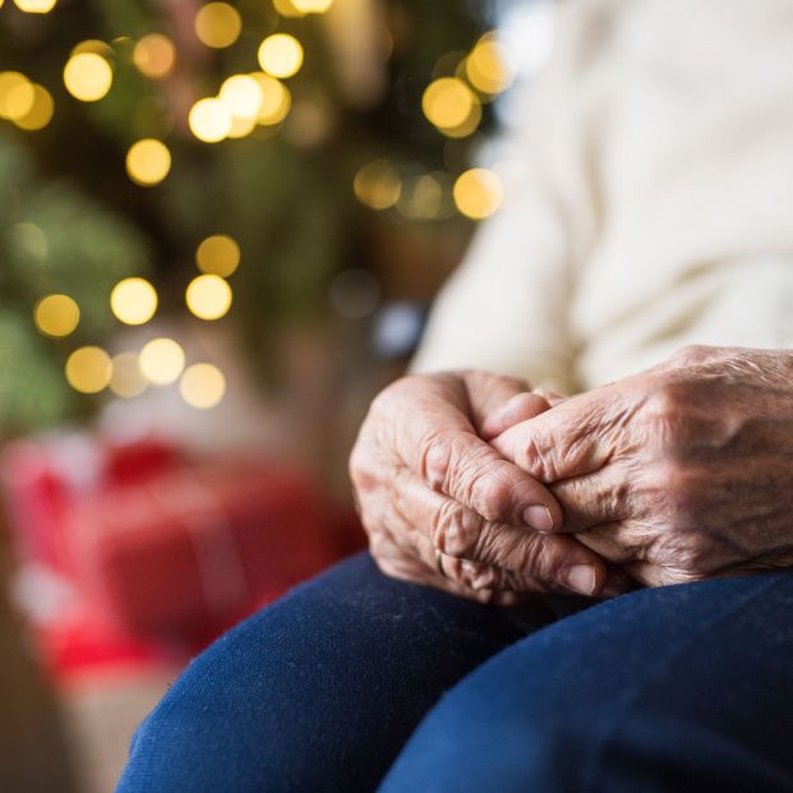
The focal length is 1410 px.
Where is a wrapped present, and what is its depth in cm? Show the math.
Position in the image: (199, 545)
Edges: (74, 566), (332, 525)
Span in the image = sqrt((332 - 74)^2 + (566 - 525)^2) = 261 px
True span: about 24.0 cm
Distance from the camera = focal length * true span / span in the image = 1410 * 24.0 / 261 = 129.7 cm
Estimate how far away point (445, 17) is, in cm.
156.8
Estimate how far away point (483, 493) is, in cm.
60.9
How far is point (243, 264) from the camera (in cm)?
152.0
